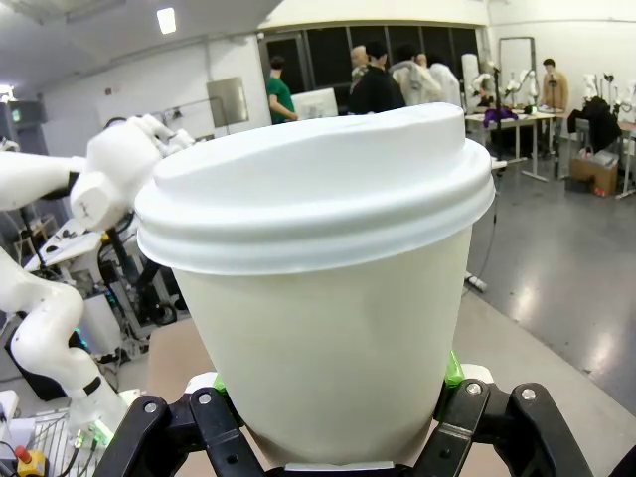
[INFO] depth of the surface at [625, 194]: 10.5 feet
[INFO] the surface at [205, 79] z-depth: 17.7 feet
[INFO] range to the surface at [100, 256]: 6.4 feet
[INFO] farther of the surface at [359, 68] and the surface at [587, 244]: the surface at [359, 68]
